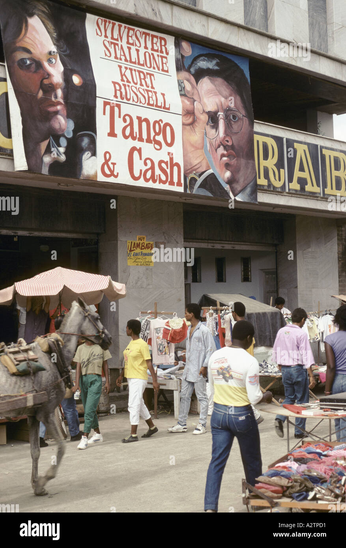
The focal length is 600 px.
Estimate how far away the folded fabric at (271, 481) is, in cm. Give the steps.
Edges: (259, 476), (291, 485)
Physical span ≈ 30.3 cm
Apparent span = √((291 - 259)² + (485 - 476)²) = 33 px
Depth = focal length · physical span / apparent span = 600 · 30.3 / 33 = 550.9 cm
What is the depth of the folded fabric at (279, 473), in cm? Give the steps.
Edges: (264, 472), (292, 474)
Physical span ≈ 27.0 cm
Apparent span = √((292 - 264)² + (474 - 472)²) = 28 px
Depth = focal length · physical span / apparent span = 600 · 27.0 / 28 = 578.6 cm
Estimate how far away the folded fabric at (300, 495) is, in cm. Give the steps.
Edges: (292, 498), (308, 495)
Physical span ≈ 14.7 cm
Apparent span = √((308 - 292)² + (498 - 495)²) = 16 px
Depth = focal length · physical span / apparent span = 600 · 14.7 / 16 = 551.2 cm
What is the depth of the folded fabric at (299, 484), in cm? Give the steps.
Edges: (287, 490), (312, 489)
Physical span ≈ 23.4 cm
Apparent span = √((312 - 287)² + (490 - 489)²) = 25 px
Depth = focal length · physical span / apparent span = 600 · 23.4 / 25 = 561.6 cm
